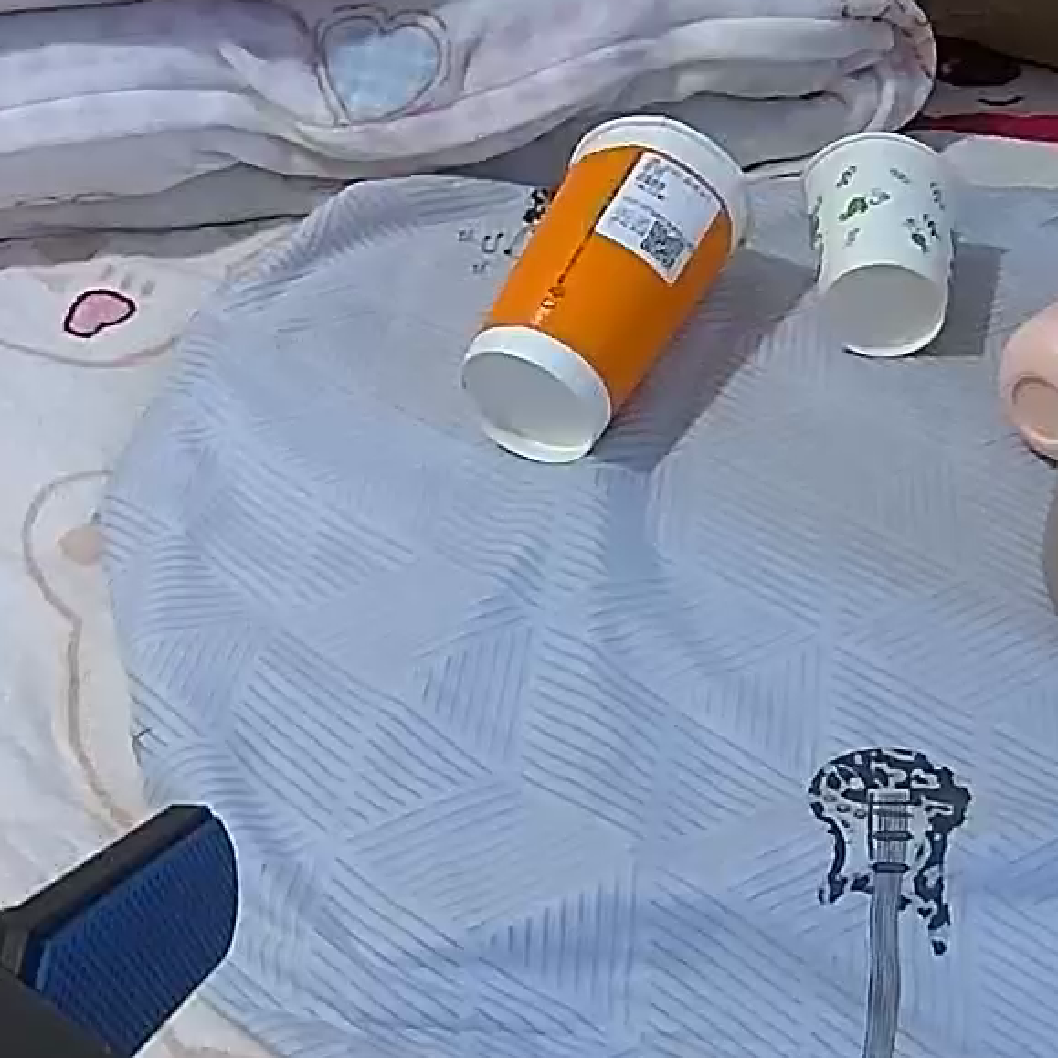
Question: To tow the small white patterned cup at column 883, row 238 farther from the orange cup at column 614, row 280, which way should the robot drag it, left or right?
Answer: right

Question: To make the small white patterned cup at column 883, row 238's bounding box enclose the orange cup at column 614, row 280 as well, do you extend it on the left or right side?
Answer: left

